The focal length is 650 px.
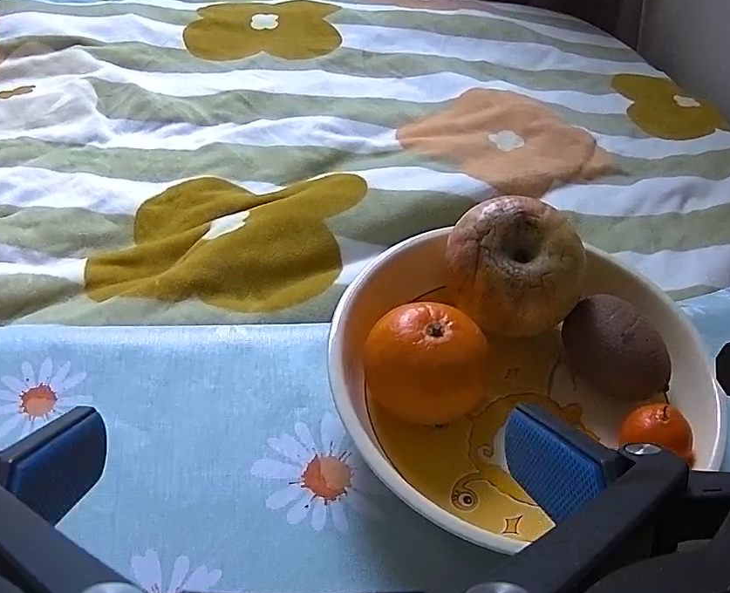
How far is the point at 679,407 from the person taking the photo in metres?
0.300

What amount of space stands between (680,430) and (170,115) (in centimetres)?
74.7

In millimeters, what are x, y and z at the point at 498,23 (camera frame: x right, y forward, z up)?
(250, 1092, 490)

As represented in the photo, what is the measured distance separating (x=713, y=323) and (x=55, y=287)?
559 mm

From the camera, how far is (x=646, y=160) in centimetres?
84.3

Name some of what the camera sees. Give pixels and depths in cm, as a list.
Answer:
- flower-patterned striped quilt (228, 115): 83.1 cm

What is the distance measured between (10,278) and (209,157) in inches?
11.50

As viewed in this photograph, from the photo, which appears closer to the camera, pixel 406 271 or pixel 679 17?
pixel 406 271

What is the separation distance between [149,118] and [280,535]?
0.701 meters

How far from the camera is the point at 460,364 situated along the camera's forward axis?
275mm

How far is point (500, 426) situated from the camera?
299 millimetres

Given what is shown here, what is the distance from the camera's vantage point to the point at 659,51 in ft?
4.277

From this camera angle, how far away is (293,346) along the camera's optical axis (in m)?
0.328

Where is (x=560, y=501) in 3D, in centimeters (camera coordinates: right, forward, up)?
(3.7, 11.3, -3.8)

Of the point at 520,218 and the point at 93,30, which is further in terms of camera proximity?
the point at 93,30

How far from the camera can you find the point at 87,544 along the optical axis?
0.238m

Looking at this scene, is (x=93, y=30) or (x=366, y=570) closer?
(x=366, y=570)

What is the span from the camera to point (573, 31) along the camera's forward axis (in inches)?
47.49
